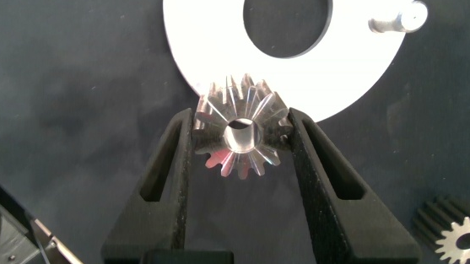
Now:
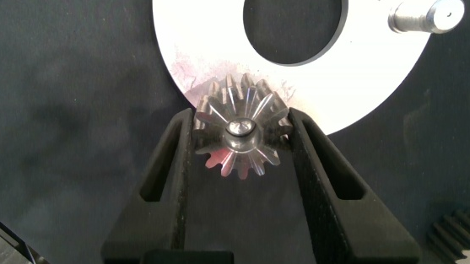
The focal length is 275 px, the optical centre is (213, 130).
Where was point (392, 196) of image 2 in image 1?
[379, 183]
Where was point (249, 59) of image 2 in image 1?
[249, 56]
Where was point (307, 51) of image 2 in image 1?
[299, 47]
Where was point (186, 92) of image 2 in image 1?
[192, 85]
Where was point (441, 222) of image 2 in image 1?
[424, 208]
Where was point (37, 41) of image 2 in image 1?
[63, 35]
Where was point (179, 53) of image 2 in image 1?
[187, 47]
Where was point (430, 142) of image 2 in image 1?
[411, 131]
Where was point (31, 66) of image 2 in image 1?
[56, 57]
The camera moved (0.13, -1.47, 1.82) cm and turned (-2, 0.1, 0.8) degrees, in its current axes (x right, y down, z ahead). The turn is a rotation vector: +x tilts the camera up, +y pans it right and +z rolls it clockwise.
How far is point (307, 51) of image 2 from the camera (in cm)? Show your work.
In image 1: (299, 47)
Lens distortion: small
Corrected for the turn = (299, 47) rotated by (2, -0.1, -0.8) degrees = (298, 35)
Disparity in y = 35 - 51 = -16 px
Pixels from centre = 35 - 130 = -95 px
Depth = (focal length * move down - pixels from centre * move ahead) / disparity = (275 * (-1.47) - (-95) * 1.82) / (-16) = (-404.25 - (-172.9)) / (-16) = -231.35 / (-16) = 14.5 cm
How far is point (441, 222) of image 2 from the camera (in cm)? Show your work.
In image 1: (424, 208)
Lens distortion: small
Corrected for the turn = (424, 208) rotated by (2, -0.1, -0.8) degrees = (422, 195)
Disparity in y = 195 - 222 = -27 px
Pixels from centre = 195 - 130 = 65 px
Depth = (focal length * move down - pixels from centre * move ahead) / disparity = (275 * (-1.47) - 65 * 1.82) / (-27) = (-404.25 - 118.3) / (-27) = -522.55 / (-27) = 19.4 cm
